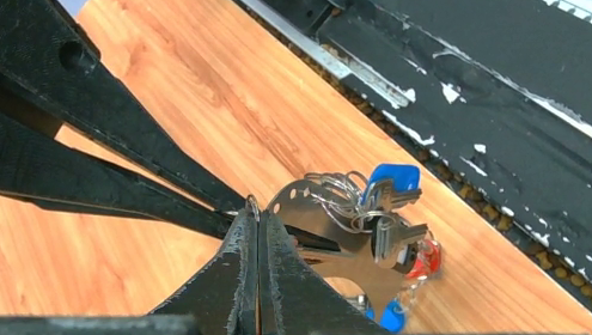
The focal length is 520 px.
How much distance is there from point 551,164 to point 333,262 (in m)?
0.167

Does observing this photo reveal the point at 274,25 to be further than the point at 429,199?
Yes

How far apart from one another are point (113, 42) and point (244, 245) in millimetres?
522

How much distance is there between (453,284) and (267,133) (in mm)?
185

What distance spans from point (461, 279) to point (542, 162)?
8.2 cm

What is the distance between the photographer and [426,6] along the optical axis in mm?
372

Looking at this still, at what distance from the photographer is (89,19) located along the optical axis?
61.5cm

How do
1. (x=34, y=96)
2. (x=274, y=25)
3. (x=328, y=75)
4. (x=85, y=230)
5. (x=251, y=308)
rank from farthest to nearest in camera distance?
(x=85, y=230) > (x=274, y=25) > (x=328, y=75) > (x=34, y=96) > (x=251, y=308)

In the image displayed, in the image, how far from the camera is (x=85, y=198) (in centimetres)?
13.5

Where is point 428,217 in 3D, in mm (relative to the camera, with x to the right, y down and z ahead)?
(83, 31, 331)

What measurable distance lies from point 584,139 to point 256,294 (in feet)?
0.885

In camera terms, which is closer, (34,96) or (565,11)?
(34,96)

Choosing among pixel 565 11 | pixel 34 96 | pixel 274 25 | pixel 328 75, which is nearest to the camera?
pixel 34 96

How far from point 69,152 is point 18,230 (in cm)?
50.5

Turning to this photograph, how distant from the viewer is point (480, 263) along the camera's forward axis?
12.08 inches

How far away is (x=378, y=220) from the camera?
219 millimetres

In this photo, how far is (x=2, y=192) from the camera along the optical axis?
122mm

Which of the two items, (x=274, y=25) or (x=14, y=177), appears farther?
(x=274, y=25)

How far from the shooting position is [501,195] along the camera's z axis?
1.024ft

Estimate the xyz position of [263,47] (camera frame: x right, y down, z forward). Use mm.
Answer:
(-29, -104, 448)

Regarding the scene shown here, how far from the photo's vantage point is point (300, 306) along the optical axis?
85 millimetres

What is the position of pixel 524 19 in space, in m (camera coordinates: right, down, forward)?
(0.144, -0.093, 0.333)

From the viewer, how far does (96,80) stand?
0.430 ft
